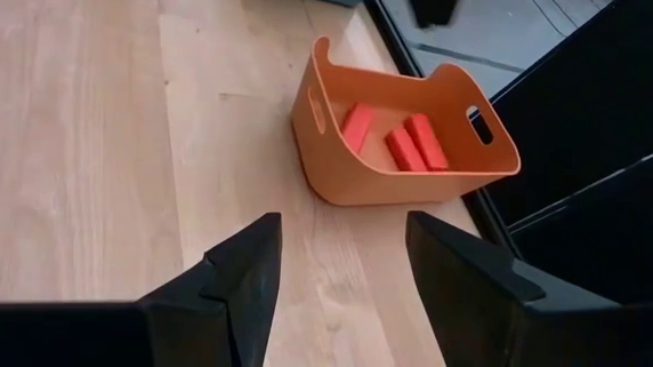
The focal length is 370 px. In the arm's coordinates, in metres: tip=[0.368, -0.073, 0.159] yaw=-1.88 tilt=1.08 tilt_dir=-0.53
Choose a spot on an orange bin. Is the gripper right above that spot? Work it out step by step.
Orange bin: pixel (356, 180)
Where the gripper would land: (226, 346)
Offset right in the image ≈ 0.070 m
Offset up in the image ≈ 0.109 m
Image right, in the arm's axes = (cos(yaw), sin(yaw)) = (cos(-1.88), sin(-1.88)) = (-0.304, -0.953)
Image up, in the arm's axes = (-sin(yaw), cos(yaw)) = (0.953, -0.304)
Move = offset right × image right + offset up × image up = 0.070 × (-0.304, -0.953) + 0.109 × (0.953, -0.304) = (0.083, -0.100) m
Target = tip + move = (0.368, -0.073) + (0.083, -0.100) = (0.451, -0.173) m
Length of the move = √(0.083² + (-0.100)²) = 0.130 m
Lined up (within 0.02 m)? 0.130 ≥ 0.02, so no
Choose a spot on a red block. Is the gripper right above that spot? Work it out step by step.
Red block: pixel (417, 122)
Where the gripper would land: (226, 346)
Offset right in the image ≈ 0.179 m
Offset up in the image ≈ 0.242 m
Image right, in the arm's axes = (cos(yaw), sin(yaw)) = (cos(-1.88), sin(-1.88)) = (-0.304, -0.953)
Image up, in the arm's axes = (-sin(yaw), cos(yaw)) = (0.953, -0.304)
Move = offset right × image right + offset up × image up = 0.179 × (-0.304, -0.953) + 0.242 × (0.953, -0.304) = (0.176, -0.244) m
Target = tip + move = (0.368, -0.073) + (0.176, -0.244) = (0.544, -0.317) m
Length of the move = √(0.176² + (-0.244)²) = 0.301 m
Lined up (within 0.02 m)? 0.301 ≥ 0.02, so no
